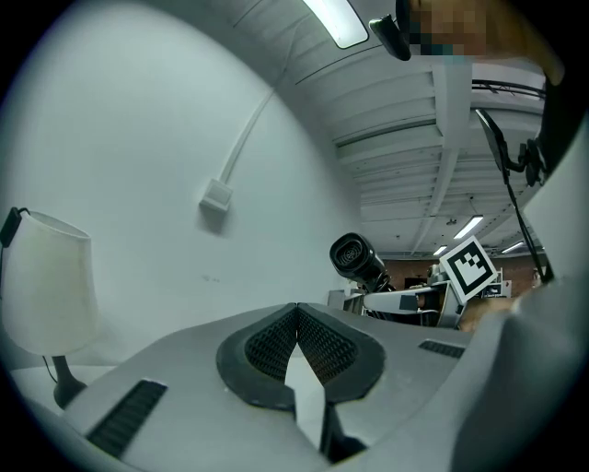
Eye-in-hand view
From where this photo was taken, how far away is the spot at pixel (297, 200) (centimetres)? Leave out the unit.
80.0
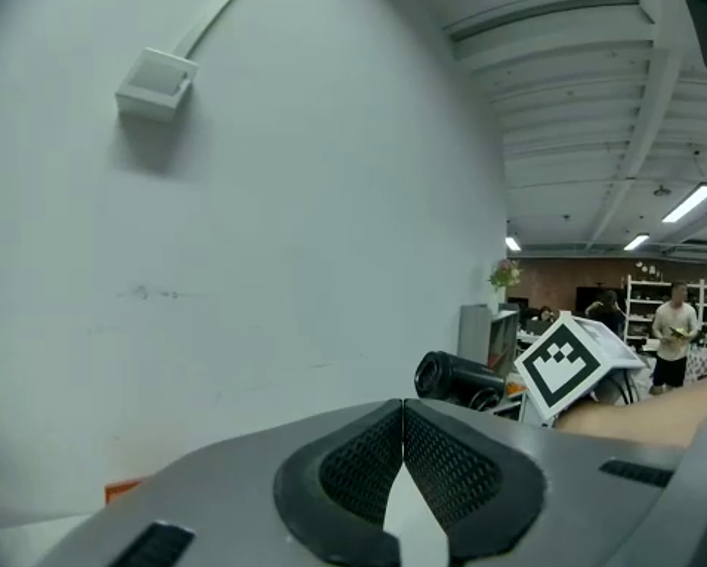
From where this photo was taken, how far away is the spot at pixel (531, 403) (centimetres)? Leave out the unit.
12.8
